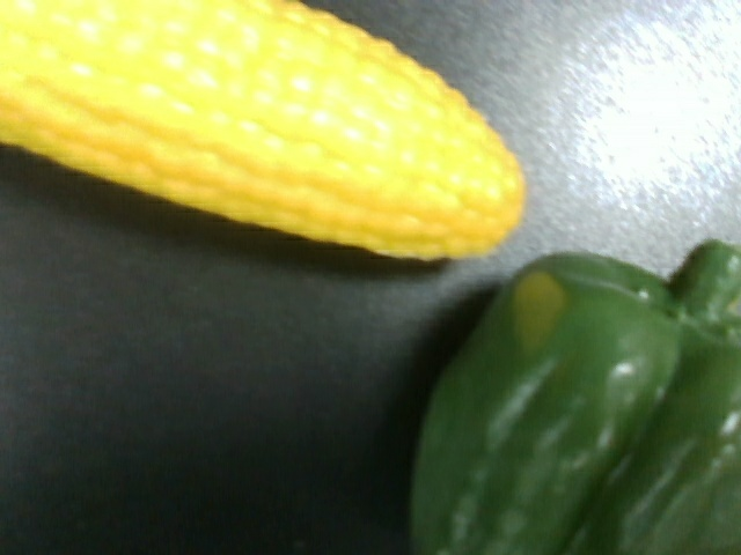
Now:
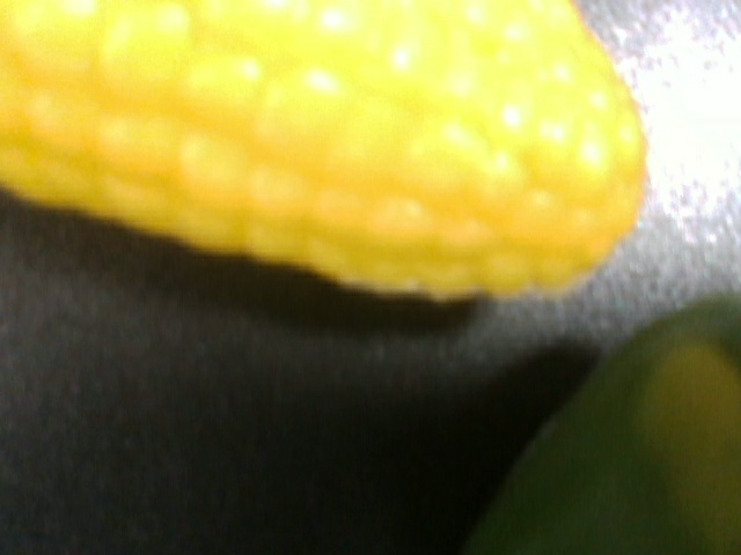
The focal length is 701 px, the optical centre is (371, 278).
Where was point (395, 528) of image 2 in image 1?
[405, 386]
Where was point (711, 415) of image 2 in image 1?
[534, 302]
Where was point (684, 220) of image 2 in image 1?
[557, 216]
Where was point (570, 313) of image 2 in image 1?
[496, 268]
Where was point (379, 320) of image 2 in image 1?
[394, 275]
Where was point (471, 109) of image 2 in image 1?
[437, 177]
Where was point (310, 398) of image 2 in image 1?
[358, 318]
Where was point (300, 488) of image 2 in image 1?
[354, 366]
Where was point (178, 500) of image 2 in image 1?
[289, 374]
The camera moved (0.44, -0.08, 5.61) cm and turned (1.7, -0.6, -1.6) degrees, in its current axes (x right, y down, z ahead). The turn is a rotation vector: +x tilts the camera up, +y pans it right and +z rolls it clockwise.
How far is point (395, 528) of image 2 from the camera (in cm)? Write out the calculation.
Same point in image 1: (405, 386)
Lens distortion: small
Corrected for the turn = (405, 386) rotated by (-1.7, 0.6, 1.6) degrees = (409, 408)
Shift in y = 408 - 528 = -120 px
Pixels from centre = 408 - 278 = 130 px
Depth = (focal length · move down - pixels from centre · move ahead) / shift = (701 · (-0.08) - 130 · 5.61) / (-120) = (-56.08 - 729.3) / (-120) = -785.38 / (-120) = 6.5 cm
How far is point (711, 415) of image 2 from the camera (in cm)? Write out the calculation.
Same point in image 1: (534, 302)
Lens distortion: small
Corrected for the turn = (534, 302) rotated by (-1.7, 0.6, 1.6) degrees = (541, 328)
Shift in x = 541 - 711 = -170 px
Pixels from centre = 541 - 371 = 170 px
Depth = (focal length · move right - pixels from centre · move ahead) / shift = (701 · 0.44 - 170 · 5.61) / (-170) = (308.44 - 953.7) / (-170) = -645.26 / (-170) = 3.8 cm
